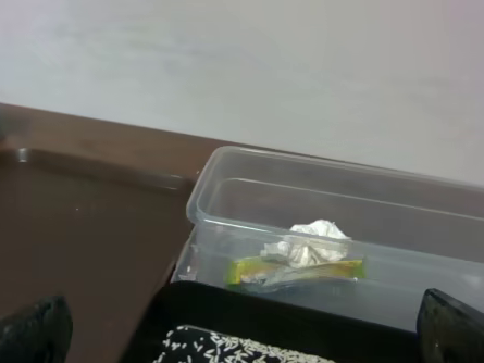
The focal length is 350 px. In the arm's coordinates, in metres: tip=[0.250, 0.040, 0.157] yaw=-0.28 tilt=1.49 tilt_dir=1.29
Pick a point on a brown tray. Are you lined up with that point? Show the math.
Brown tray: at (36, 224)
Going straight down, the gripper lands: below the picture
Offset right in the picture ≈ -0.202 m
Offset up in the picture ≈ 0.240 m
Picture right, in the arm's axes = (cos(yaw), sin(yaw)) = (cos(-0.28), sin(-0.28)) = (0.961, -0.276)
Picture up, in the arm's axes = (-sin(yaw), cos(yaw)) = (0.276, 0.961)
Move = offset right × picture right + offset up × picture up = -0.202 × (0.961, -0.276) + 0.240 × (0.276, 0.961) = (-0.128, 0.286) m
Target = tip + move = (0.250, 0.040) + (-0.128, 0.286) = (0.122, 0.326) m
Distance to move = √((-0.128)² + 0.286²) = 0.313 m
Lined up (within 0.02 m)? 0.313 ≥ 0.02, so no
